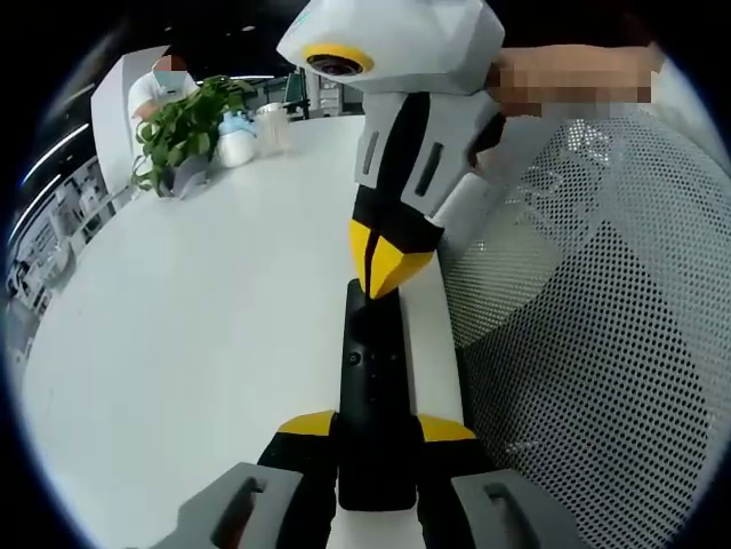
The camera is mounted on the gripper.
From this vantage point, how far off is the spot at pixel [434, 361]? Tell me briefly. -> The spot at pixel [434, 361] sits about 14.7cm away.
Quick one: the spot at pixel [372, 214] or the spot at pixel [457, 142], which is farther out from the camera? Tell me briefly. -> I'd go with the spot at pixel [372, 214].
Based on this photo, what's the distance between the plain white table at [206, 332] and the spot at pixel [441, 184]? Tell me briefly. -> They're about 19.7cm apart.
From where the camera stands, is the spot at pixel [392, 259] or the plain white table at [206, 332] closer? Tell me briefly. -> That's the spot at pixel [392, 259].
Looking at this photo, what's the depth of the spot at pixel [306, 129]? Tell me briefly. -> It's about 79.2cm away.
